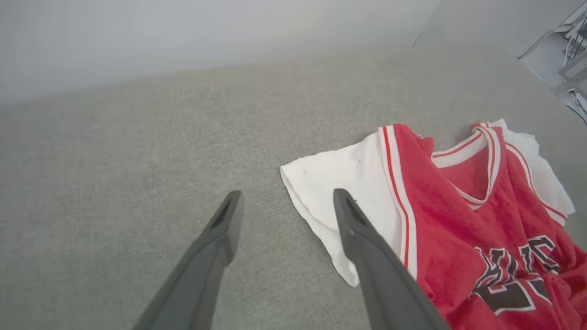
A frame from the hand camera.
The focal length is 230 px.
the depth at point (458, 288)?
Approximately 20.7 cm.
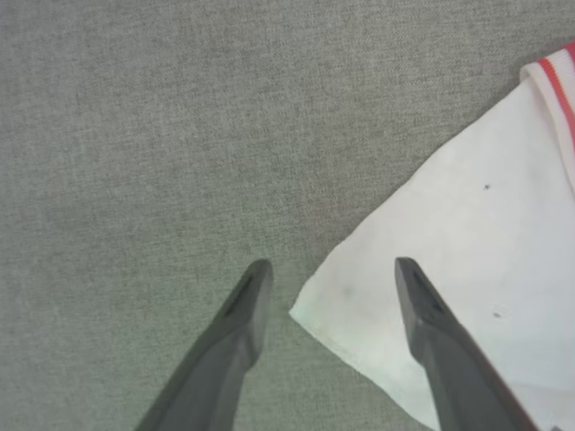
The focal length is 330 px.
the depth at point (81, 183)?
Approximately 14.3 cm.
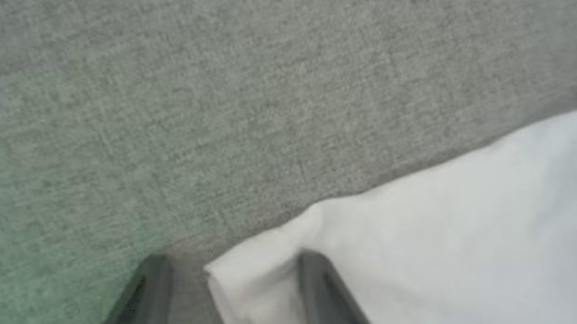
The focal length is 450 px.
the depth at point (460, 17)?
Approximately 10.8 cm.
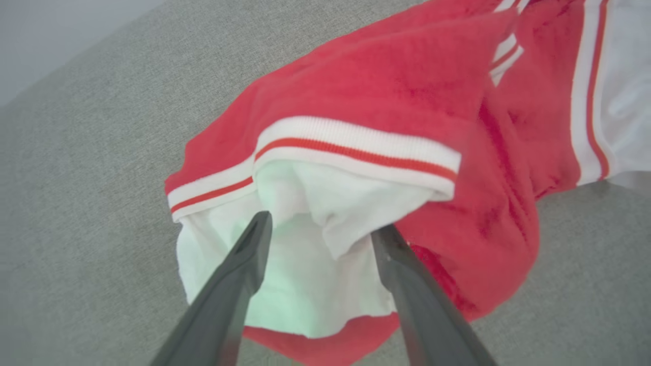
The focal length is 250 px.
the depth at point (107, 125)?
Approximately 19.2 cm.
